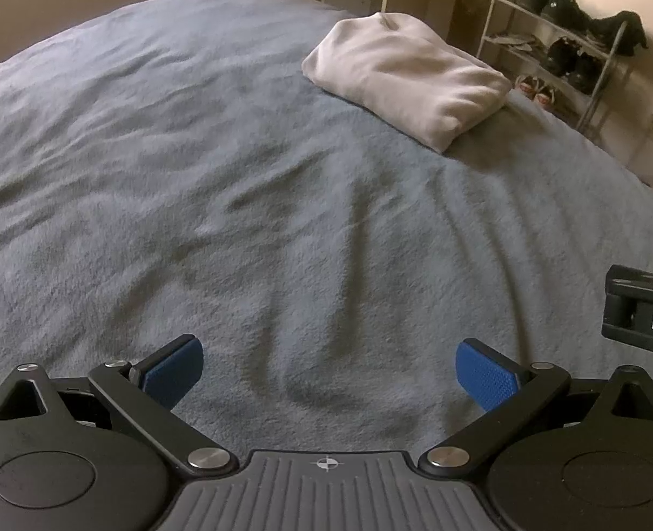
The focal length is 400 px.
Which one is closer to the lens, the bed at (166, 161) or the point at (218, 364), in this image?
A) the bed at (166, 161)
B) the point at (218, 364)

B)

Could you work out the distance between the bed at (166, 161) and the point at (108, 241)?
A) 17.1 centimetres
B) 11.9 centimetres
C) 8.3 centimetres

B)

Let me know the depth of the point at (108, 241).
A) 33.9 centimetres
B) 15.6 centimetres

A)

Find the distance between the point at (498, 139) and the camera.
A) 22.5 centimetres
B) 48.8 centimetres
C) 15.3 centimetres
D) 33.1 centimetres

B)

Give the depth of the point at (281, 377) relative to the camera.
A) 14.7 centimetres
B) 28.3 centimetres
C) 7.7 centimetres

B)

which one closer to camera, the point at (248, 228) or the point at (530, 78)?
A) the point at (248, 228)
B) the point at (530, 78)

A)

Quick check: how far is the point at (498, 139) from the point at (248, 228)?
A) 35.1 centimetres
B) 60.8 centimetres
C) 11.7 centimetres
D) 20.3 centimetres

A)

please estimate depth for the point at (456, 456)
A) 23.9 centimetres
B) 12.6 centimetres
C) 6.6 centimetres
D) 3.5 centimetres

C)

